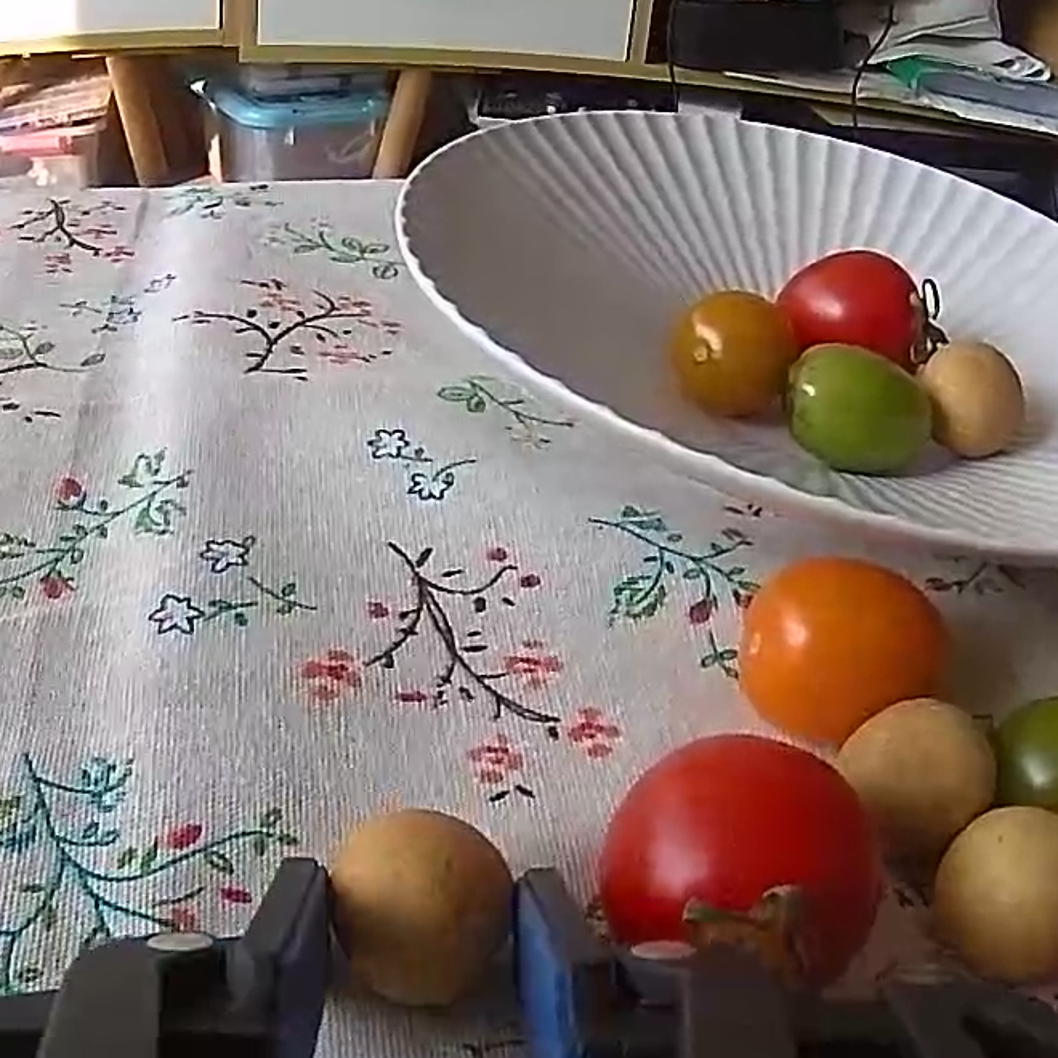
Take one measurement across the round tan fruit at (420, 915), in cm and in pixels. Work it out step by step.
Physical span ≈ 2.5 cm
Edges: (420, 811), (420, 1005)
Span in the image = 1005 - 811 = 194 px
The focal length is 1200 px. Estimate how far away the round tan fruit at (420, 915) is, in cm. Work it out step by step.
Depth = focal length × physical span / span in the image = 1200 × 2.5 / 194 = 15.5 cm
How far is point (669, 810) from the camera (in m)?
0.150
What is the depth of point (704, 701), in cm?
20.6
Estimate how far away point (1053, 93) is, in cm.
106.1
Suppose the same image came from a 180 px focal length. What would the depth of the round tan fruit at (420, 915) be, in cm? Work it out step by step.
Depth = focal length × physical span / span in the image = 180 × 2.5 / 194 = 2.3 cm
